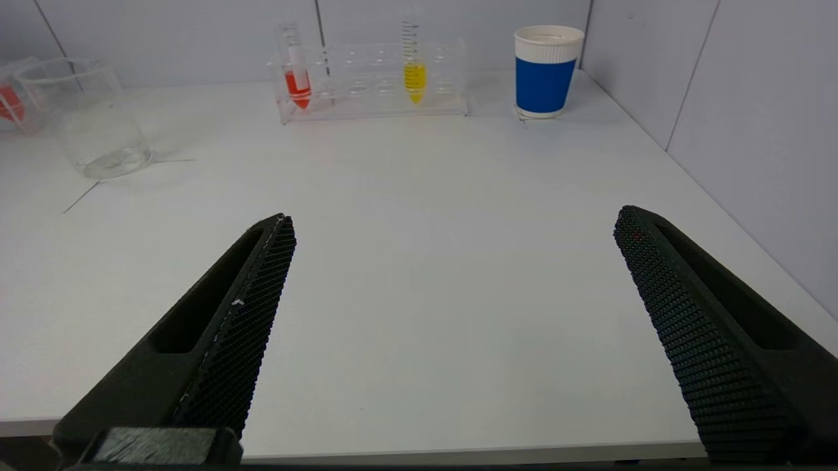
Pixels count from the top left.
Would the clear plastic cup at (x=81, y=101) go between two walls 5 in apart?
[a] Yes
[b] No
a
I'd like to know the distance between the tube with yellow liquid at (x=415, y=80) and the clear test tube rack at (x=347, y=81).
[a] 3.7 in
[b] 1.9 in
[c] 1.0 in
a
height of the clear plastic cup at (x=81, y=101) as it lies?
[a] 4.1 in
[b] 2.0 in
a
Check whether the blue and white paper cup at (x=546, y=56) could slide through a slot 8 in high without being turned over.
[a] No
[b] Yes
b
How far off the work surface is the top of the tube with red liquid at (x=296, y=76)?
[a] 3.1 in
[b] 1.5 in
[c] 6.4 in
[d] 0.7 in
a
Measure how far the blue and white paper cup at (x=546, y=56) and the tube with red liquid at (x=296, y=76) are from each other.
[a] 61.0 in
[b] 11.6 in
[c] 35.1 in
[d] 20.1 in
b
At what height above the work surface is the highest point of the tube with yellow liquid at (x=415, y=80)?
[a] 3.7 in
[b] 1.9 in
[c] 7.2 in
a
